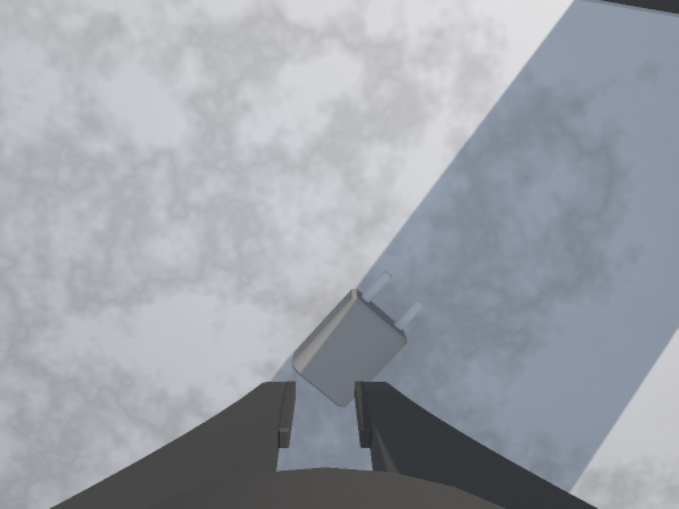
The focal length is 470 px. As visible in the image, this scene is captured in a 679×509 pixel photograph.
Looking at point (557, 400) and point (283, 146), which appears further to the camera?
point (557, 400)

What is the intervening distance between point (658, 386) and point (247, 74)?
23.4cm

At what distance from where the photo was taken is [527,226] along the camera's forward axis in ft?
0.67

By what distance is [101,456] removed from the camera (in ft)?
0.74

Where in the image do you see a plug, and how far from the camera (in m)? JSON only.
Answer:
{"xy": [352, 343], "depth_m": 0.195}

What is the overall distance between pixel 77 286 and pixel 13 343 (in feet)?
0.14

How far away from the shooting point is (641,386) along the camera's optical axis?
219 mm

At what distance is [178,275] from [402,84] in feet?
0.42

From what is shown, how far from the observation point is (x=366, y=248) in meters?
0.21

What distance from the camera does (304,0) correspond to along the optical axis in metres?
0.19

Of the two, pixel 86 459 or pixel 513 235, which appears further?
pixel 86 459

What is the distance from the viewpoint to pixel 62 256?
20.8 cm

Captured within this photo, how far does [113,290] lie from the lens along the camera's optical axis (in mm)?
211

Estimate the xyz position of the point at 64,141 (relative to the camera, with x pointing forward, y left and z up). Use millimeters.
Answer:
(198, 117, 48)

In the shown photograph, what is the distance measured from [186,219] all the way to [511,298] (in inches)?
5.89

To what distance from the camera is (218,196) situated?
0.665 ft

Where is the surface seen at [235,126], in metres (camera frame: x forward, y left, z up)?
(0.197, 0.044, 0.054)

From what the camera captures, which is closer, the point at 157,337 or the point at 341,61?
the point at 341,61
